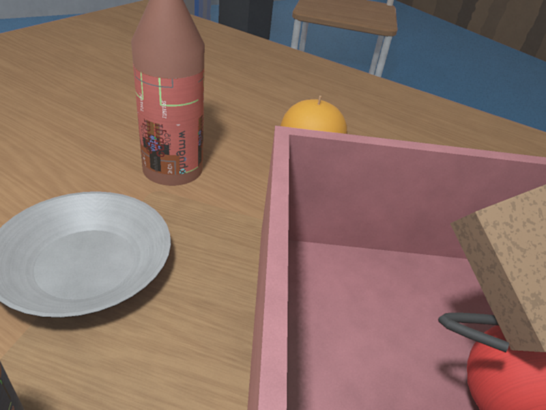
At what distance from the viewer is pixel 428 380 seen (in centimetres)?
33.3

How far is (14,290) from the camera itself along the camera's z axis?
13.32 inches

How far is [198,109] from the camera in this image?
447mm

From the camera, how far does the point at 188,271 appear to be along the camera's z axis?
0.393 meters

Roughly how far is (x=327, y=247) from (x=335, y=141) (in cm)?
11.6

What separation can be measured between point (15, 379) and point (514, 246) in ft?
1.094

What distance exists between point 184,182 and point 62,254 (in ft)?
0.491

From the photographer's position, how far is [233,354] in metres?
0.335

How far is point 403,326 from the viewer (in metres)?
0.370

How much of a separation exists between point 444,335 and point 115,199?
319mm

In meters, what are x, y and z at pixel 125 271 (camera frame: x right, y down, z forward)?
(-0.127, 0.057, 0.380)

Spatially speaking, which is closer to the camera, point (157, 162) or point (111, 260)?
point (111, 260)

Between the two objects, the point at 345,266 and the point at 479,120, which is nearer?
the point at 345,266

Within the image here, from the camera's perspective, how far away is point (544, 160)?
1.233 ft

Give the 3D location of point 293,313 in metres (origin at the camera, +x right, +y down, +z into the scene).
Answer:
(0.017, 0.090, 0.367)

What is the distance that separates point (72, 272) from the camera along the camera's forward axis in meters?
0.372

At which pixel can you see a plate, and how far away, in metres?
[80, 253], 0.389 metres

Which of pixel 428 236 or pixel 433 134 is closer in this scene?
pixel 428 236
